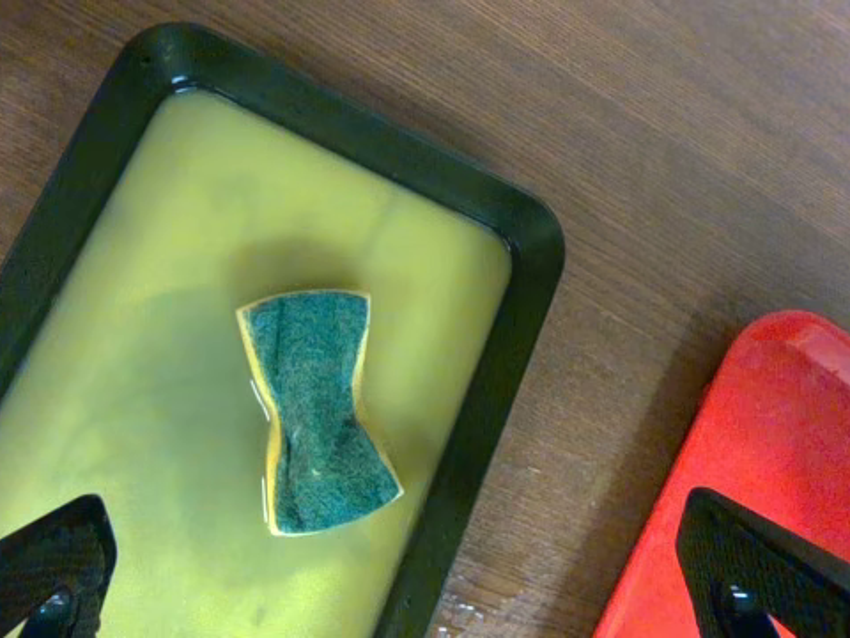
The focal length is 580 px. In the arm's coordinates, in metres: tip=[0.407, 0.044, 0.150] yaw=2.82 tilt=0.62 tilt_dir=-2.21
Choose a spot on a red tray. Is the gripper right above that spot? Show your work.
Red tray: at (826, 442)
Spot straight below the gripper: (325, 449)
Gap right in the picture ≈ 0.272 m
Gap up in the picture ≈ -0.003 m
Picture right, in the arm's axes = (cos(yaw), sin(yaw)) = (cos(2.82), sin(2.82)) = (-0.949, 0.316)
Picture up, in the arm's axes = (-sin(yaw), cos(yaw)) = (-0.316, -0.949)
Move = gap right × picture right + gap up × picture up = 0.272 × (-0.949, 0.316) + (-0.003) × (-0.316, -0.949) = (-0.257, 0.089) m
New position = tip + move = (0.407, 0.044) + (-0.257, 0.089) = (0.150, 0.133) m
Distance to move = √((-0.257)² + 0.089²) = 0.272 m
Lined up (within 0.02 m)? 0.272 ≥ 0.02, so no
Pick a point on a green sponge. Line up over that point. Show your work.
Green sponge: at (330, 472)
Spot straight below the gripper: (325, 449)
Gap right in the picture ≈ 0.002 m
Gap up in the picture ≈ -0.009 m
Picture right, in the arm's axes = (cos(yaw), sin(yaw)) = (cos(2.82), sin(2.82)) = (-0.949, 0.316)
Picture up, in the arm's axes = (-sin(yaw), cos(yaw)) = (-0.316, -0.949)
Move = gap right × picture right + gap up × picture up = 0.002 × (-0.949, 0.316) + (-0.009) × (-0.316, -0.949) = (0.001, 0.009) m
New position = tip + move = (0.407, 0.044) + (0.001, 0.009) = (0.408, 0.053) m
Distance to move = √(0.001² + 0.009²) = 0.009 m
Already lined up (within 0.02 m)? 0.009 < 0.02, so yes
